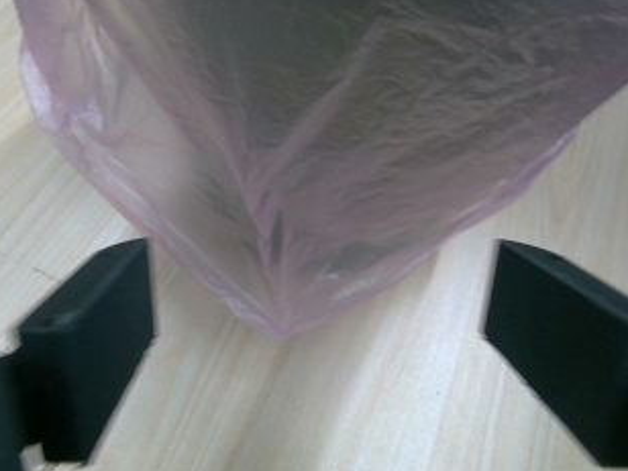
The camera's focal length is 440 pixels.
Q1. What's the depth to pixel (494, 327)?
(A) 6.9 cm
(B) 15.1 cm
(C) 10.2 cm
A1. (C)

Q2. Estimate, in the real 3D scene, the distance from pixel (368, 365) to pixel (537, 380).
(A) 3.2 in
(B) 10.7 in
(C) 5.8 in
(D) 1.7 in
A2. (C)

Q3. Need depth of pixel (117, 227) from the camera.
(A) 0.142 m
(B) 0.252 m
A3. (B)

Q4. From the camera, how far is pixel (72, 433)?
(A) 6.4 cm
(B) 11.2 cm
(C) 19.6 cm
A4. (A)

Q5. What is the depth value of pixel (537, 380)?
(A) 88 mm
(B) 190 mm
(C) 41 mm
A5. (A)

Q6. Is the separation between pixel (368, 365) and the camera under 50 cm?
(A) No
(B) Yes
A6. (B)

